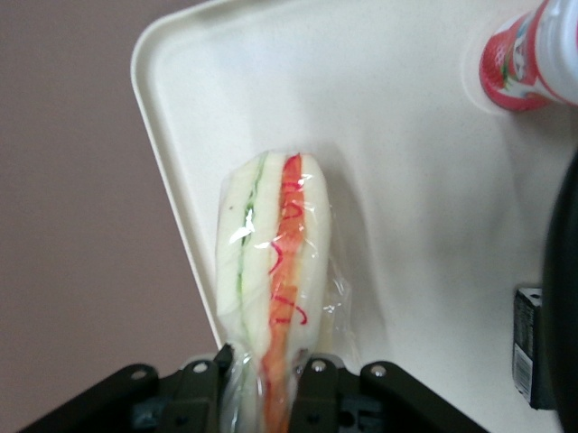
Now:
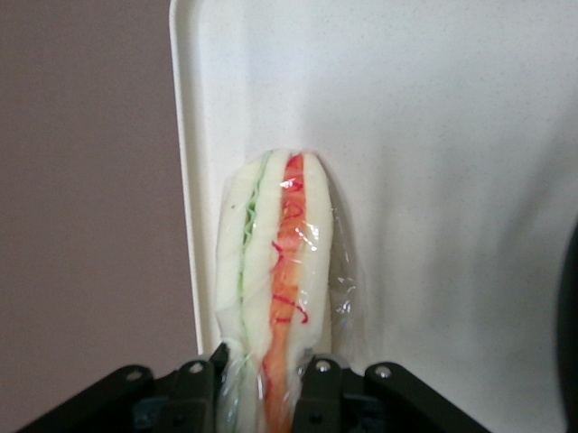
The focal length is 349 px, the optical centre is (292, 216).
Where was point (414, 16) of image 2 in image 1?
[313, 42]
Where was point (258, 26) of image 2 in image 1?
[201, 75]
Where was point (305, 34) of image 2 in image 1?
[237, 73]
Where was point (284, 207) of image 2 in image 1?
moved
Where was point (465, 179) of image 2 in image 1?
[384, 152]
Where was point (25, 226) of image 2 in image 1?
[50, 276]
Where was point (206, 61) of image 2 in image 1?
[167, 110]
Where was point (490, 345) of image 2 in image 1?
[439, 274]
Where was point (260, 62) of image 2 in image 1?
[209, 101]
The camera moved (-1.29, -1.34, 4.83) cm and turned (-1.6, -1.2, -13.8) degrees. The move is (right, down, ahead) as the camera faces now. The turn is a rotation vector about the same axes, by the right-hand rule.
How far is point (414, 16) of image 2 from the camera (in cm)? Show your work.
In image 1: (313, 42)
Lens distortion: small
Without the rotation = (313, 42) rotated by (1.6, 1.2, 13.8) degrees = (363, 40)
Shift in x = 363 - 414 = -51 px
Pixels from centre = 363 - 292 = 71 px
Depth = (focal length * move right - pixels from centre * move ahead) / shift = (349 * (-1.29) - 71 * 4.83) / (-51) = (-450.21 - 342.93) / (-51) = -793.14 / (-51) = 15.6 cm
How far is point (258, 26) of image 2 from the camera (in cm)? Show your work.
In image 1: (201, 75)
Lens distortion: small
Without the rotation = (201, 75) rotated by (1.6, 1.2, 13.8) degrees = (245, 47)
Shift in y = 47 - 26 = 21 px
Pixels from centre = 47 - 216 = -169 px
Depth = (focal length * move down - pixels from centre * move ahead) / shift = (349 * (-1.34) - (-169) * 4.83) / 21 = (-467.66 - (-816.27)) / 21 = 348.61 / 21 = 16.6 cm
